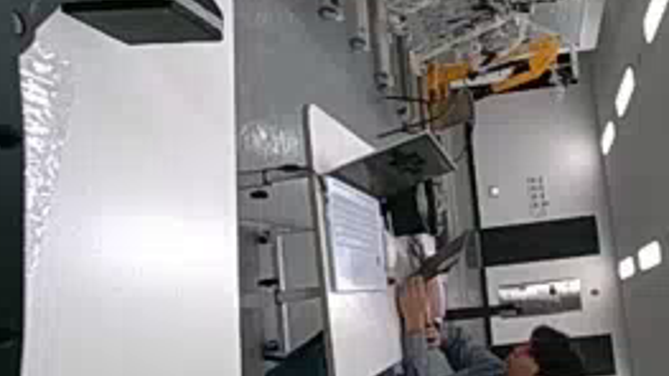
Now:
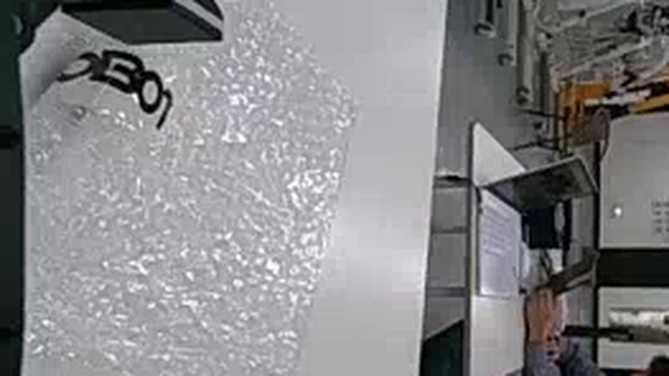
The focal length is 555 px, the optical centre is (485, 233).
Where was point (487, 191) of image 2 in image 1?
[332, 179]
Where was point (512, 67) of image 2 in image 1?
[367, 52]
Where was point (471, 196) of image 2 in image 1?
[314, 186]
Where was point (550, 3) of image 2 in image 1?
out of view
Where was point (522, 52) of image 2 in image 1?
[376, 35]
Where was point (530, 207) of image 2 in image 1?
[389, 191]
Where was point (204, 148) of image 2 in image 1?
out of view
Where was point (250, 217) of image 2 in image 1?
out of view
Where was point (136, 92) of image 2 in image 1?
out of view
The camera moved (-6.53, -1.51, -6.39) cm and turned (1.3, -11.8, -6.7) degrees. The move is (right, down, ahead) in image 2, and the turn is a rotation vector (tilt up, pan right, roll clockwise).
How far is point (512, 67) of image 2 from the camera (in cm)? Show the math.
Match in image 1: (367, 52)
Lens distortion: small
Corrected for the turn = (367, 52) rotated by (-1.3, 11.8, 6.7) degrees = (504, 63)
Disparity in x = 504 - 512 = -8 px, too small to triangulate
Depth ≈ 435.0 cm
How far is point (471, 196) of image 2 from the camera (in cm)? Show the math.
Match in image 1: (314, 186)
Lens distortion: small
Corrected for the turn = (314, 186) rotated by (-1.3, 11.8, 6.7) degrees = (439, 188)
Disparity in x = 439 - 471 = -32 px
Pixels from centre = 439 - 485 = -46 px
Depth = (focal length * move right - pixels from centre * move ahead) / disparity = (555 * (-6.53) - (-46) * (-6.39)) / (-32) = (-3624.15 - 293.94) / (-32) = -3918.09 / (-32) = 122.4 cm
